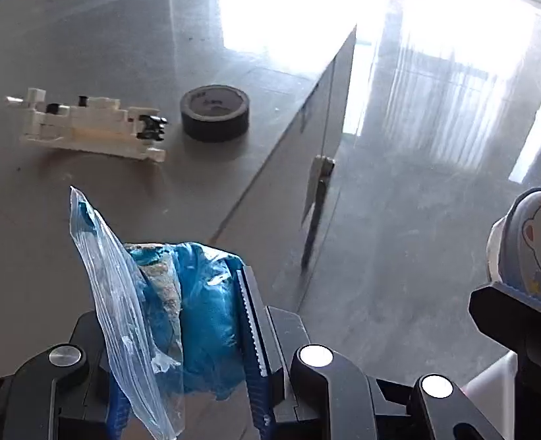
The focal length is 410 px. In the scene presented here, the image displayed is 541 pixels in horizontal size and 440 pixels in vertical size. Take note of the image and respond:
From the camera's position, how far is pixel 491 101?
1.201 m

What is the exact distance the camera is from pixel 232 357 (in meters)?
0.093

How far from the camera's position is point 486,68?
140.3cm

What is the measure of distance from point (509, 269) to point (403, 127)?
1.026 m

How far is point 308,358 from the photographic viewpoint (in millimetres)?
78

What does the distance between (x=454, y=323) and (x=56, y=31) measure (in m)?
0.750

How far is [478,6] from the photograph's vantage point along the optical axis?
2119 millimetres

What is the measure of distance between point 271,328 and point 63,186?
19.2 cm

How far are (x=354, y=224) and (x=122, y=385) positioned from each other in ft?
2.430

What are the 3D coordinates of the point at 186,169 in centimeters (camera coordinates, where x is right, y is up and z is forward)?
(-5.1, 3.1, 24.4)

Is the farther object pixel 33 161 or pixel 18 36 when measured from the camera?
pixel 18 36

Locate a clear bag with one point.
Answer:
[176,311]

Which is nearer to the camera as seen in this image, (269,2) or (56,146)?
(56,146)

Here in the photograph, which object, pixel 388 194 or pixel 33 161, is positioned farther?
pixel 388 194

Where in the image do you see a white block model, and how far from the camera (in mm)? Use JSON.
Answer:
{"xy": [91, 129], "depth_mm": 248}

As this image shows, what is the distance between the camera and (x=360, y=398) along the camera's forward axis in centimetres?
7.0

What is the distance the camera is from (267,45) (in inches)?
14.99

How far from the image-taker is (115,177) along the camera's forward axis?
0.772 ft

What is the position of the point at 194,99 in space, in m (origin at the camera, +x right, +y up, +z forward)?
(-0.052, 0.084, 0.272)
